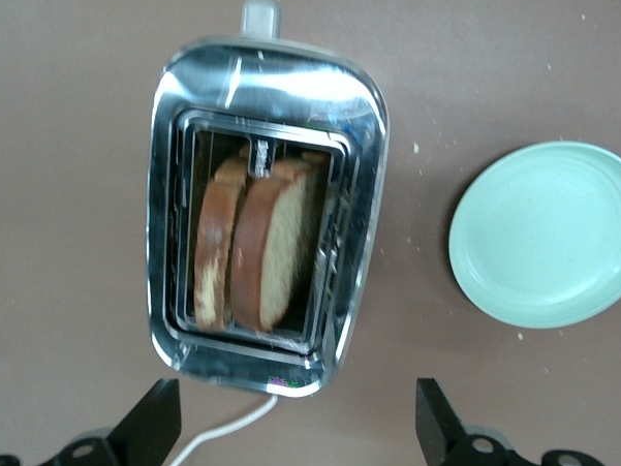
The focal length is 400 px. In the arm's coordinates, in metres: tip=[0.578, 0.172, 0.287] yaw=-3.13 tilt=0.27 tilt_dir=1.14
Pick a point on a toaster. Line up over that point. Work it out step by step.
Toaster: pixel (174, 216)
Where the gripper would land: (329, 271)
Offset right in the picture ≈ -0.103 m
Offset up in the picture ≈ 0.039 m
Picture right, in the arm's axes = (cos(yaw), sin(yaw)) = (cos(-3.13), sin(-3.13)) = (-1.000, -0.012)
Picture up, in the arm's axes = (-sin(yaw), cos(yaw)) = (0.012, -1.000)
Move = offset right × picture right + offset up × picture up = -0.103 × (-1.000, -0.012) + 0.039 × (0.012, -1.000) = (0.103, -0.038) m
New position = tip + move = (0.578, 0.172) + (0.103, -0.038) = (0.681, 0.134) m
Length of the move = √(0.103² + (-0.038)²) = 0.110 m
Lined up before the move (within 0.02 m)? 0.110 ≥ 0.02, so no
